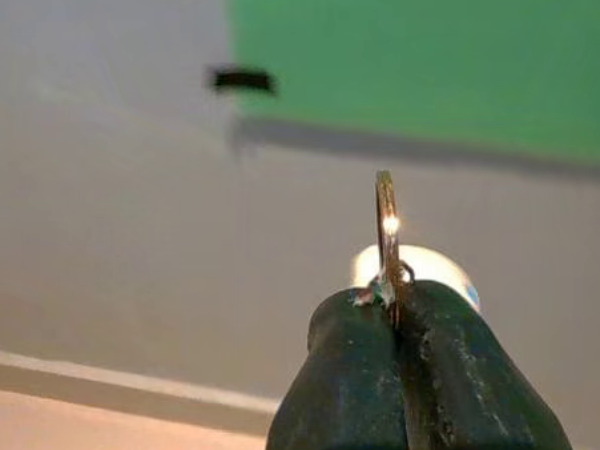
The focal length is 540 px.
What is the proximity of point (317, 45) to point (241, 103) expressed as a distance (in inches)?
2.97

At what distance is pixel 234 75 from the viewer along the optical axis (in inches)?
14.96

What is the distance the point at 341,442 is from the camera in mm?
56

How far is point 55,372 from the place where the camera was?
778mm

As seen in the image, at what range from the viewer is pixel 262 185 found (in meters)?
0.450

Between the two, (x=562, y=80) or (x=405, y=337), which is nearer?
(x=405, y=337)

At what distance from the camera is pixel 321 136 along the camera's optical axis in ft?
1.310

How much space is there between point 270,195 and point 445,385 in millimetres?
397

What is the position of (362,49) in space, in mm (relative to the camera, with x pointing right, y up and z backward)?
(40, 111, -344)

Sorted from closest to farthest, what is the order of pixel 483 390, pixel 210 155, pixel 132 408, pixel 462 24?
pixel 483 390 < pixel 462 24 < pixel 210 155 < pixel 132 408

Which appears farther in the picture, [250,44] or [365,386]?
[250,44]

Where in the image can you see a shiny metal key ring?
[386,229]

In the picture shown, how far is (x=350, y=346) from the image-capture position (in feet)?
0.227

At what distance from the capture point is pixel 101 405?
80.9 cm

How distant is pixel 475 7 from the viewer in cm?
31.2

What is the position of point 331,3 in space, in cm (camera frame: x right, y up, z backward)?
(2.0, 13.3, -32.8)

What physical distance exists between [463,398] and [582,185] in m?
0.376

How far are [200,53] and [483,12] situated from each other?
0.612 feet
